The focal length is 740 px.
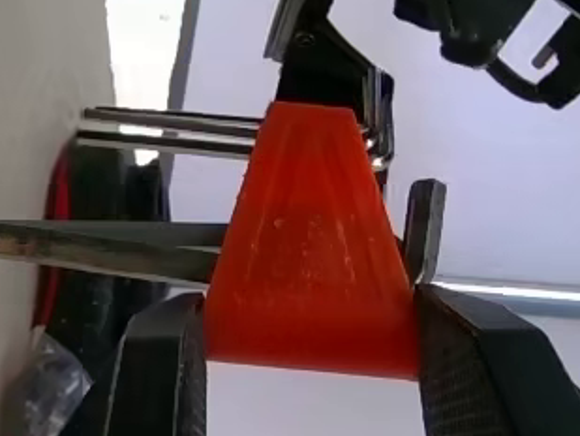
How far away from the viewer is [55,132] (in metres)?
0.529

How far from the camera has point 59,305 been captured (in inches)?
19.13

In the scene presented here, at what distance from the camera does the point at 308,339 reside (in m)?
0.100

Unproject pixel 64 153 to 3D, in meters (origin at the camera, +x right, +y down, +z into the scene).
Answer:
(-0.170, -0.049, 0.551)

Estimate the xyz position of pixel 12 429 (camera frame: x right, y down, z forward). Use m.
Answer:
(-0.169, 0.129, 0.428)

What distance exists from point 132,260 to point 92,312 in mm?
380

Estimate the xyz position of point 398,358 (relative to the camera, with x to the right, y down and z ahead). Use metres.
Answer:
(0.014, 0.019, 0.099)

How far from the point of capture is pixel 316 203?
0.382 feet

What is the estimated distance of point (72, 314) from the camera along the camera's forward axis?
486mm

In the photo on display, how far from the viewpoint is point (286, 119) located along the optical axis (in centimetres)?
13.0

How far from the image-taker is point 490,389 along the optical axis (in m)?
0.072

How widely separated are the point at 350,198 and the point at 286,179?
11mm

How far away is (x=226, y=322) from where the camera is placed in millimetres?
100

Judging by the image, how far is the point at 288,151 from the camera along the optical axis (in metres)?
0.125
